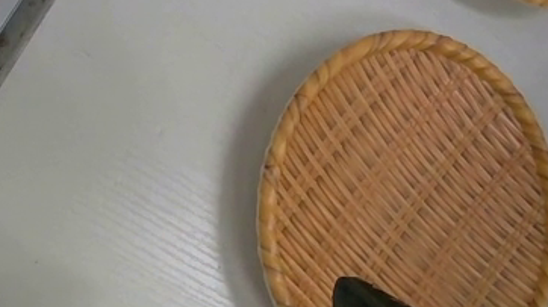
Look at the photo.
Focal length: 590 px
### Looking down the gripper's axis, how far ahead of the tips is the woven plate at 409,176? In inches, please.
4.5

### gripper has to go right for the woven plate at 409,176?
Yes.

